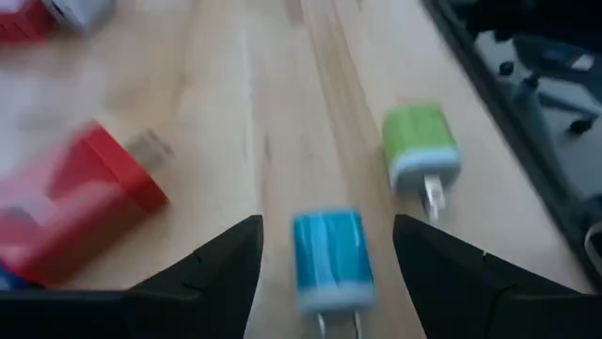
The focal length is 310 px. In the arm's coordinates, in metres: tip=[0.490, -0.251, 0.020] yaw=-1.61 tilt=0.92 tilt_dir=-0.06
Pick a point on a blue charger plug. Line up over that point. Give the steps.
Blue charger plug: at (329, 256)
Where the gripper would land: (330, 231)
Offset right in the picture ≈ -0.001 m
Offset up in the picture ≈ -0.010 m
Picture right, in the arm's axes = (cos(yaw), sin(yaw)) = (cos(-1.61), sin(-1.61)) = (-0.039, -0.999)
Picture up, in the arm's axes = (-sin(yaw), cos(yaw)) = (0.999, -0.039)
Move = offset right · picture right + offset up · picture up = -0.001 · (-0.039, -0.999) + (-0.010) · (0.999, -0.039) = (-0.010, 0.001) m
New position = tip + move = (0.490, -0.251) + (-0.010, 0.001) = (0.480, -0.250) m
Distance to move = √((-0.010)² + 0.001²) = 0.010 m
Lined up to begin with (within 0.02 m)? 0.010 < 0.02, so yes
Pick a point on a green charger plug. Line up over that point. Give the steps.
Green charger plug: at (419, 148)
Where the gripper would land: (330, 231)
Offset right in the picture ≈ 0.041 m
Offset up in the picture ≈ 0.037 m
Picture right, in the arm's axes = (cos(yaw), sin(yaw)) = (cos(-1.61), sin(-1.61)) = (-0.039, -0.999)
Picture up, in the arm's axes = (-sin(yaw), cos(yaw)) = (0.999, -0.039)
Move = offset right · picture right + offset up · picture up = 0.041 · (-0.039, -0.999) + 0.037 · (0.999, -0.039) = (0.035, -0.042) m
New position = tip + move = (0.490, -0.251) + (0.035, -0.042) = (0.525, -0.293) m
Distance to move = √(0.035² + (-0.042)²) = 0.055 m
Lined up to begin with (within 0.02 m)? 0.055 ≥ 0.02, so no
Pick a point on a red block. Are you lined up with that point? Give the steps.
Red block: at (80, 212)
Where the gripper would land: (330, 231)
Offset right in the picture ≈ -0.096 m
Offset up in the picture ≈ 0.006 m
Picture right, in the arm's axes = (cos(yaw), sin(yaw)) = (cos(-1.61), sin(-1.61)) = (-0.039, -0.999)
Picture up, in the arm's axes = (-sin(yaw), cos(yaw)) = (0.999, -0.039)
Move = offset right · picture right + offset up · picture up = -0.096 · (-0.039, -0.999) + 0.006 · (0.999, -0.039) = (0.010, 0.096) m
New position = tip + move = (0.490, -0.251) + (0.010, 0.096) = (0.500, -0.155) m
Distance to move = √(0.010² + 0.096²) = 0.097 m
Lined up (within 0.02 m)? 0.097 ≥ 0.02, so no
